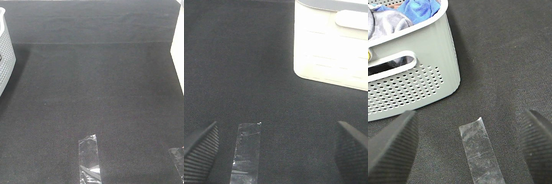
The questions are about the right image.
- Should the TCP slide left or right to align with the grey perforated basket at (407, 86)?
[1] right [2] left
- 2
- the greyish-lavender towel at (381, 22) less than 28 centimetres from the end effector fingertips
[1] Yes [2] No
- 2
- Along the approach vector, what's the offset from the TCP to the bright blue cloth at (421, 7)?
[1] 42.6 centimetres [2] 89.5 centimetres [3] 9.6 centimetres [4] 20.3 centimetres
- 1
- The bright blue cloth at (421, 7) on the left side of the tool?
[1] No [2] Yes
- 2
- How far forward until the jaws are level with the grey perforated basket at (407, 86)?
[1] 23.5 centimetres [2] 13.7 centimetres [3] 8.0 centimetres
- 1
